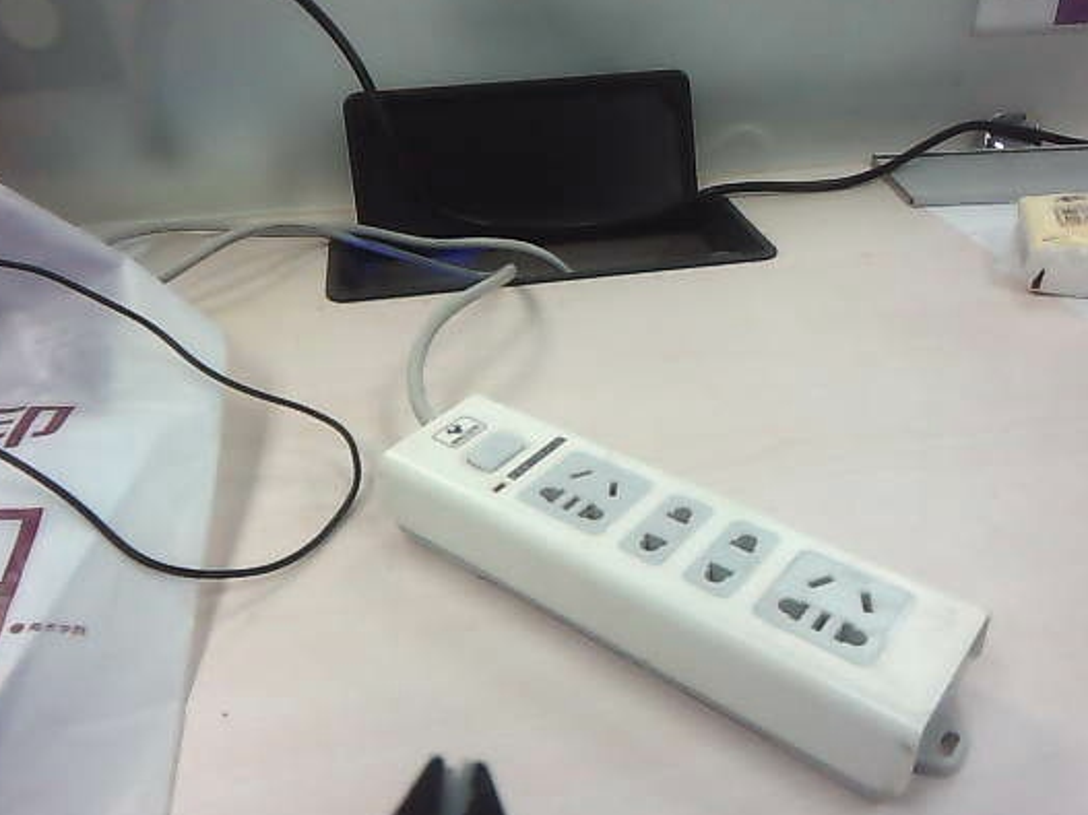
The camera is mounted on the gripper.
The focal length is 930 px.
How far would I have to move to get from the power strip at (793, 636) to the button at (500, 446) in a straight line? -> around 12.5 centimetres
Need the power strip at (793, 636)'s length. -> around 19.4 centimetres
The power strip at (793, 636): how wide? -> around 5.9 centimetres
